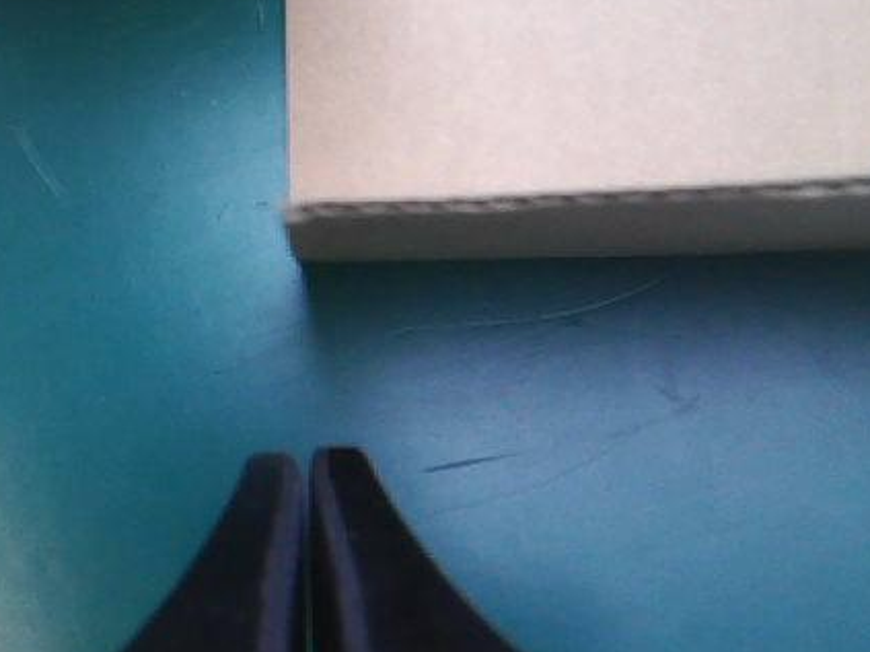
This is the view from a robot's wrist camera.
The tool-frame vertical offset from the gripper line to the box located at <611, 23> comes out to 1.8in up.
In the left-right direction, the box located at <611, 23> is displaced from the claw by 2.2in right.
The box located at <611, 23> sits 7.3in from the camera.
